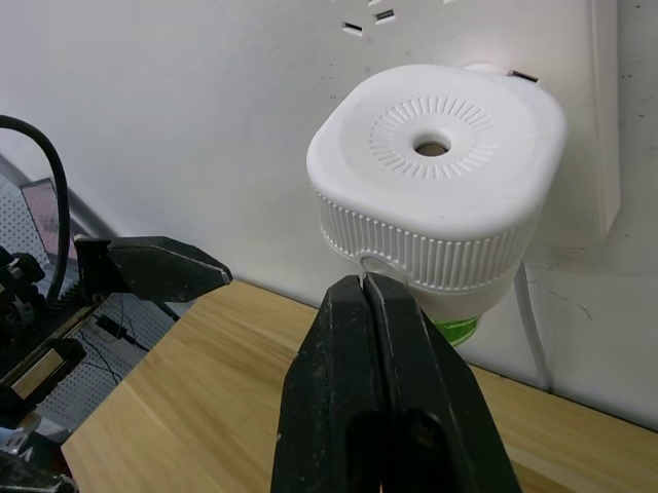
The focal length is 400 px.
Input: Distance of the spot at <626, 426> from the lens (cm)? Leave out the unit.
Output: 26.1
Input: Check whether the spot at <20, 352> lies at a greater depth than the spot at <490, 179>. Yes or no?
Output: Yes.
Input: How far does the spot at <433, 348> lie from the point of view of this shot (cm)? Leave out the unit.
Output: 6.8
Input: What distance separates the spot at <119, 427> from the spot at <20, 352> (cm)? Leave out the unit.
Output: 41.4
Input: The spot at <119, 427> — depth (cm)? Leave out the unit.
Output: 50.4
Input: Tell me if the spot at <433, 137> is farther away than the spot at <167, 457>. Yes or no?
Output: No.
